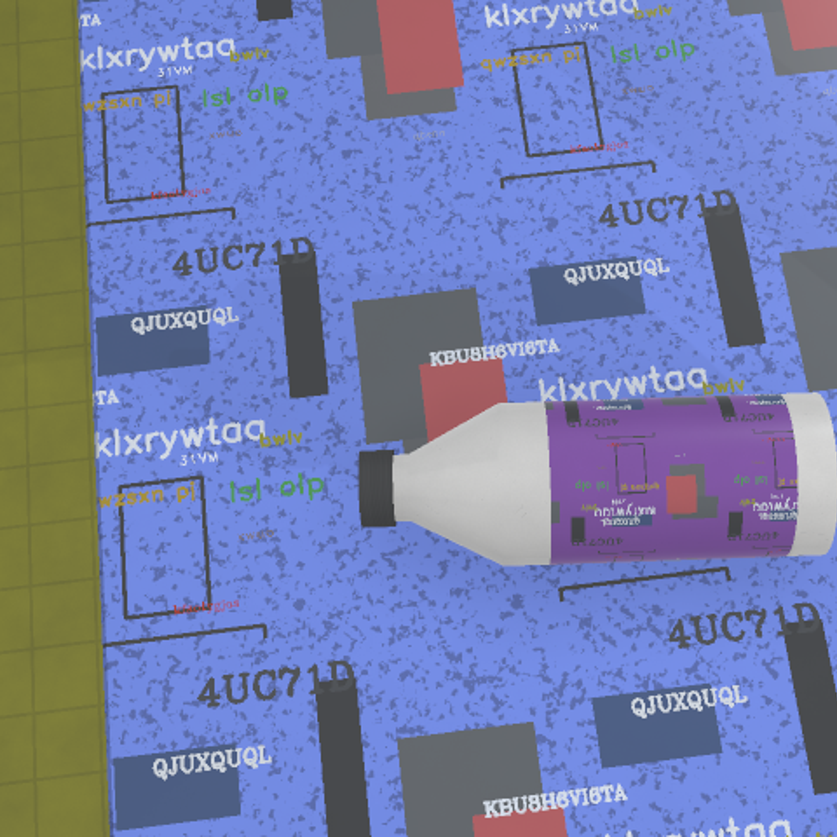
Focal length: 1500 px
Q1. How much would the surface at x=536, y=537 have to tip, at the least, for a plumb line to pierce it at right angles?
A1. about 58°

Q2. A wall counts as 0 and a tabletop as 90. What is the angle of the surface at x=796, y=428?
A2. about 73°

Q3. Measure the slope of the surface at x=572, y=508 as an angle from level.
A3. about 35°

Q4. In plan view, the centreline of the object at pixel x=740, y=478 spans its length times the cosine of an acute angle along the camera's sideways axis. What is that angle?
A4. about 1°

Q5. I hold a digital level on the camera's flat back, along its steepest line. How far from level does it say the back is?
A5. about 20°

